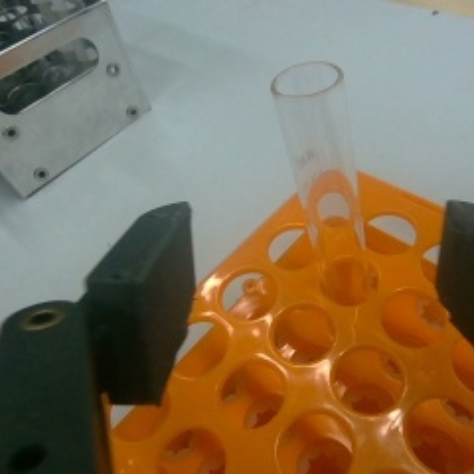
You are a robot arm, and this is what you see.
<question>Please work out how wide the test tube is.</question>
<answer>0.6 inches</answer>
